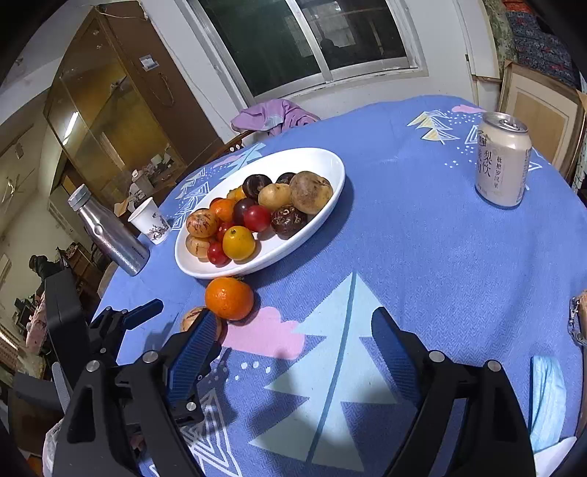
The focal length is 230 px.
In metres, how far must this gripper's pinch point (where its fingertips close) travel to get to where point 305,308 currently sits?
0.066

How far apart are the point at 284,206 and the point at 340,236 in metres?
0.071

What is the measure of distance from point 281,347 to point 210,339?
8.8 cm

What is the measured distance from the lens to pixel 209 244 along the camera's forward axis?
0.867 feet

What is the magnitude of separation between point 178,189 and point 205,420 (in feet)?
2.087

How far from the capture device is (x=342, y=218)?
0.814ft

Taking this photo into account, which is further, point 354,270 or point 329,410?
point 354,270

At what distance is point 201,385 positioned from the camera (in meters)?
0.176

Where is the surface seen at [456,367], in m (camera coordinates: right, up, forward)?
(0.061, -0.044, 0.060)

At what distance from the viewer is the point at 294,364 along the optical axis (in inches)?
6.41

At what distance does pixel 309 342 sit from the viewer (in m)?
0.171

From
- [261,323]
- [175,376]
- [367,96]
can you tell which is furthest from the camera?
[367,96]

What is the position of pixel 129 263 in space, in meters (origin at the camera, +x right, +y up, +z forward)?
(-0.334, -0.026, 0.366)

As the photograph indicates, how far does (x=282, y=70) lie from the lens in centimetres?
108.9

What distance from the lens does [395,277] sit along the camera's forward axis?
6.98 inches

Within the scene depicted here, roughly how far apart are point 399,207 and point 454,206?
0.212 feet

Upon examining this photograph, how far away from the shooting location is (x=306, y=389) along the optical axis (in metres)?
0.145

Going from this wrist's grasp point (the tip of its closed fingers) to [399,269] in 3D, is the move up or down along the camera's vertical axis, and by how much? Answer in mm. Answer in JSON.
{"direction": "up", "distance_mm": 20}

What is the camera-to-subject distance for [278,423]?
132mm

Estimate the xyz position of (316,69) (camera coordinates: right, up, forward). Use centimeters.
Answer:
(12.8, 110.0, 104.4)

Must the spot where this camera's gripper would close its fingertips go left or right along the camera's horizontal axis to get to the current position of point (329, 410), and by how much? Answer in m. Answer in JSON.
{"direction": "right", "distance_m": 0.023}

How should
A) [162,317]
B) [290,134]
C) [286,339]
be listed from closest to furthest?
1. [286,339]
2. [162,317]
3. [290,134]

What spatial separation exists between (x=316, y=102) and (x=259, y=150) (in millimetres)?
906

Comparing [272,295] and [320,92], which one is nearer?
[272,295]

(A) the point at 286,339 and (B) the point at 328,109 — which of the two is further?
(B) the point at 328,109

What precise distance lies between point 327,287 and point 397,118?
1.264 feet

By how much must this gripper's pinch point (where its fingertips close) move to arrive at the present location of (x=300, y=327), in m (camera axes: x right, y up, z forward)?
(0.004, -0.029, 0.053)
